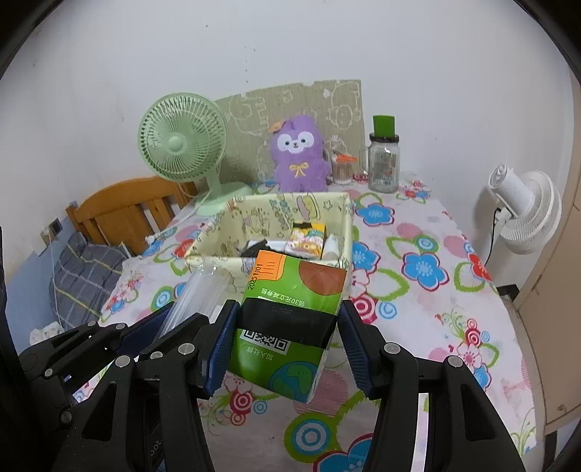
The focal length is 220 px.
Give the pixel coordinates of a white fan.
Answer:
[523,214]

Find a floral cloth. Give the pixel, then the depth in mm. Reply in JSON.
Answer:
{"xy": [429, 269], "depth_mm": 297}

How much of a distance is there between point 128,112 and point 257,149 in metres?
0.52

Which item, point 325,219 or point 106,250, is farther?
point 106,250

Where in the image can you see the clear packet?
(196, 294)

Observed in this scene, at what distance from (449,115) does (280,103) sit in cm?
49.7

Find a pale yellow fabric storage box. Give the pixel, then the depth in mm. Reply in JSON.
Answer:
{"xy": [218, 236], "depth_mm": 318}

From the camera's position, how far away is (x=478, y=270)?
0.27 m

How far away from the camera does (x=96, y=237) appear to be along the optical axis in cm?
89.8

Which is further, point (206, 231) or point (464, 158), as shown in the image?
point (464, 158)

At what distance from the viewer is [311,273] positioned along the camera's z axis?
11.5 centimetres

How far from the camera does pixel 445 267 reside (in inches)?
11.45

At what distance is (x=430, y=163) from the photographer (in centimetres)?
54.6

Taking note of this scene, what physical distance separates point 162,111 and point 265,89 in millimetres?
286

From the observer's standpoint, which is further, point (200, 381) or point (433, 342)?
point (433, 342)

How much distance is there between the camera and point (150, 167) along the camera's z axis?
0.44 meters

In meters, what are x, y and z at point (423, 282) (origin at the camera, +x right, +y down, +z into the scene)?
(0.195, 0.049, 0.279)

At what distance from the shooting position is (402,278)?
294mm

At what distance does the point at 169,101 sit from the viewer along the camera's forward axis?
339mm

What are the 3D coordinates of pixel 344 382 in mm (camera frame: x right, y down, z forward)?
(58, 141, 201)

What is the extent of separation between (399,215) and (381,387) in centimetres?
42.2
